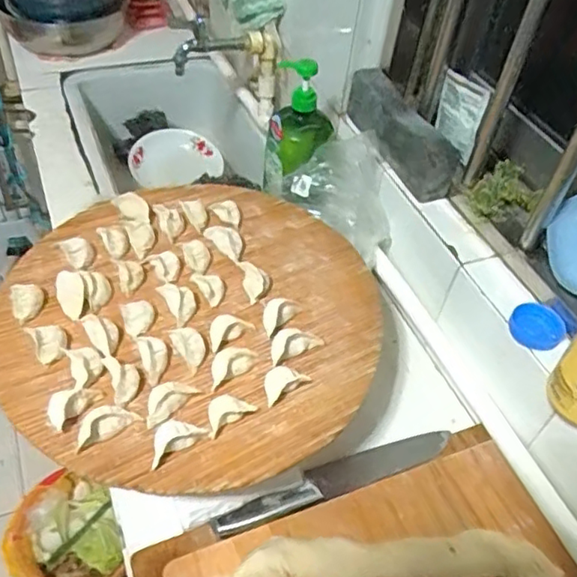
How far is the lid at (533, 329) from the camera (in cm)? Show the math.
Edges: (508, 326), (565, 326)
True size across the line of sight ~ 6.4 cm
Apparent size = 565 - 508 = 57 px
Focal length ~ 600 px
Depth = focal length * true size / apparent size = 600 * 6.4 / 57 = 67.4 cm
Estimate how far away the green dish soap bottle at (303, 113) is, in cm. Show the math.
Edges: (280, 61), (306, 163)
True size across the line of sight ~ 14.7 cm
Apparent size = sqrt((306 - 280)**2 + (163 - 61)**2) = 105 px
Depth = focal length * true size / apparent size = 600 * 14.7 / 105 = 84.0 cm
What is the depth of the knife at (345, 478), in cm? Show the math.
Edges: (210, 524), (450, 435)
True size across the line of sight ~ 29.1 cm
Apparent size = sqrt((450 - 210)**2 + (524 - 435)**2) = 256 px
Depth = focal length * true size / apparent size = 600 * 29.1 / 256 = 68.2 cm
